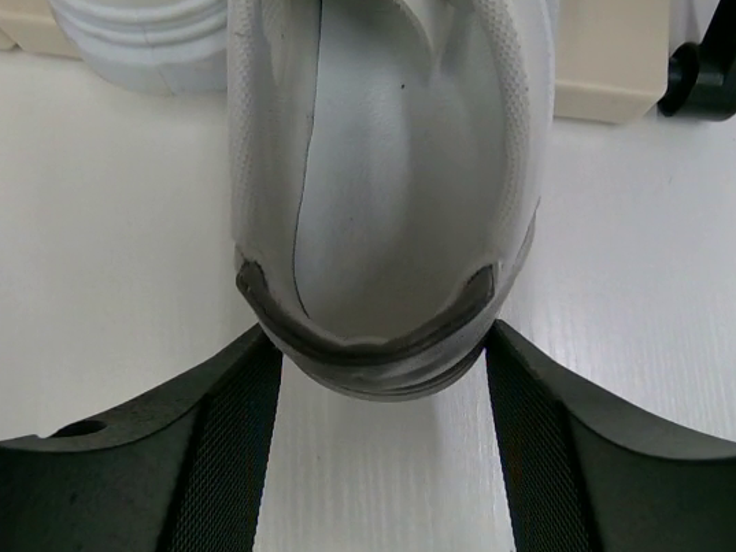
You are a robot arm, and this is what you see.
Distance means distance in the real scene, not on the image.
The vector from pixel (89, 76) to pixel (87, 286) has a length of 7.9 centimetres.
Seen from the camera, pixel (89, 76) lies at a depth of 20.1 centimetres.
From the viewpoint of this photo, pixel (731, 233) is 19.5 centimetres away.
